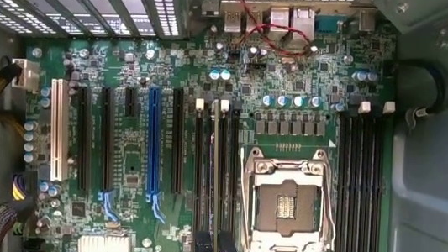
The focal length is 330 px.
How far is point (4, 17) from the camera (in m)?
0.235
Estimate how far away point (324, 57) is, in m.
0.283
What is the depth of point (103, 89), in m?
0.280
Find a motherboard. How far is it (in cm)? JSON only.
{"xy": [160, 141], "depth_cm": 28.8}
